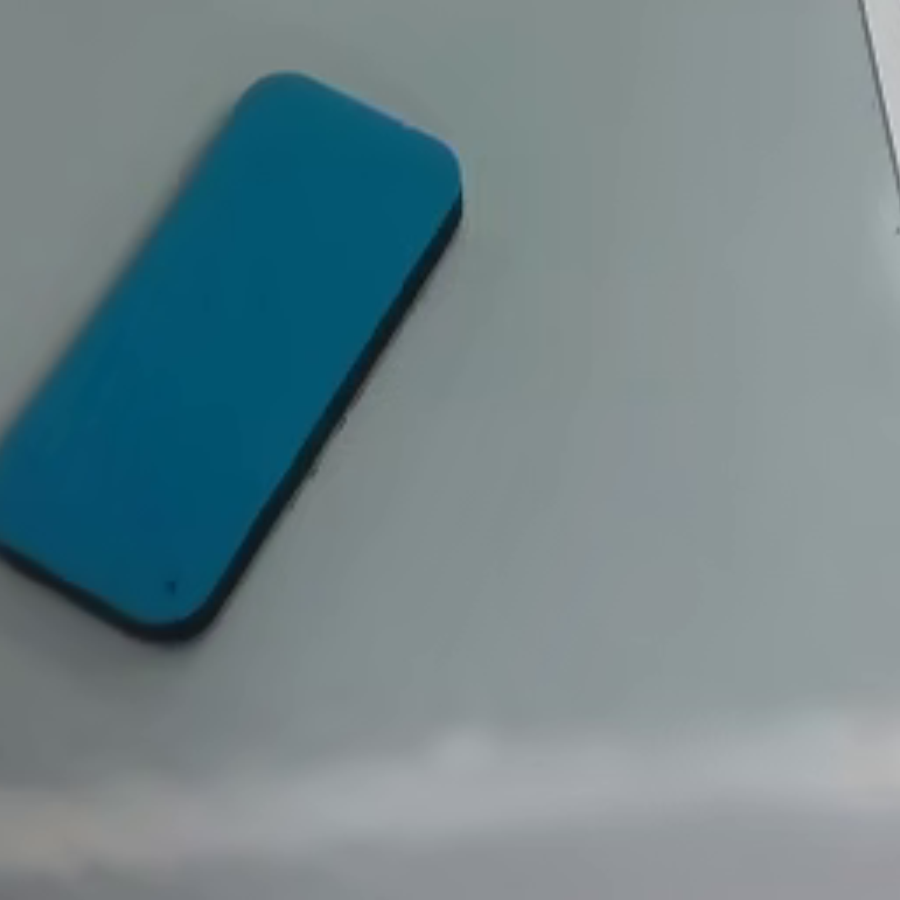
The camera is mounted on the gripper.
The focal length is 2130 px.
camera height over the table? The camera is at 0.380 meters.
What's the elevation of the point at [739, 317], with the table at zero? Its height is 0.000 meters.
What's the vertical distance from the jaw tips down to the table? I'd estimate 0.261 meters.
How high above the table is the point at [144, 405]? It's 0.015 meters up.
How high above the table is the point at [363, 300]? Its height is 0.016 meters.
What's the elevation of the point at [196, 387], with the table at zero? Its height is 0.016 meters.
